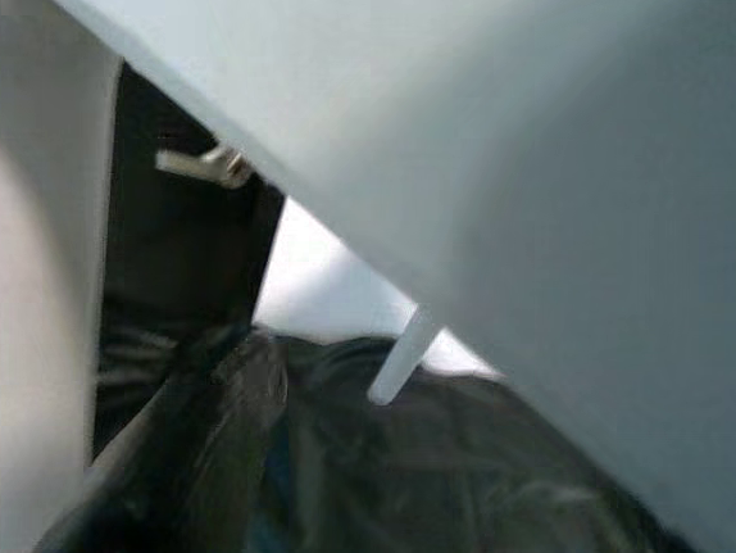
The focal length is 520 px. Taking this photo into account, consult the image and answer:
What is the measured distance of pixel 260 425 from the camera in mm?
90

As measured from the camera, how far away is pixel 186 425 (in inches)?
2.66

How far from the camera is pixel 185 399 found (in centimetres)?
7.2

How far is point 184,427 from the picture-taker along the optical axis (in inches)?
2.64

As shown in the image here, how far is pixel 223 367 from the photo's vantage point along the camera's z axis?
80 mm

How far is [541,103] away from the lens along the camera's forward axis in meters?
0.087
